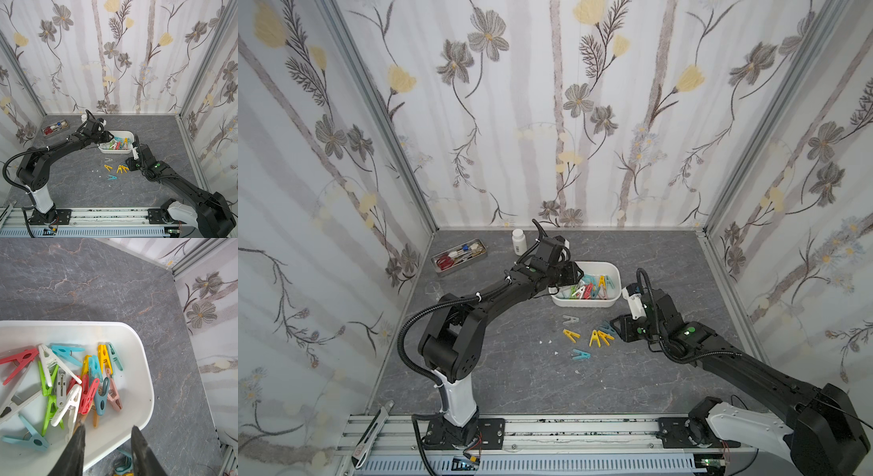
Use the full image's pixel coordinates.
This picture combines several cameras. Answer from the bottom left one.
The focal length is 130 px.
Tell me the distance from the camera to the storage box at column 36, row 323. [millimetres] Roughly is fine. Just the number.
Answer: 135
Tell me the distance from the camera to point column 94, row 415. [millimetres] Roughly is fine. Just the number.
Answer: 222
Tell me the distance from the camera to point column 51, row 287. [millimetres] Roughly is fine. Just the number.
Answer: 220
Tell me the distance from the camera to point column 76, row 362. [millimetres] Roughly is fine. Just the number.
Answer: 213
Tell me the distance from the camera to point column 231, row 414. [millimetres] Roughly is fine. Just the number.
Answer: 575
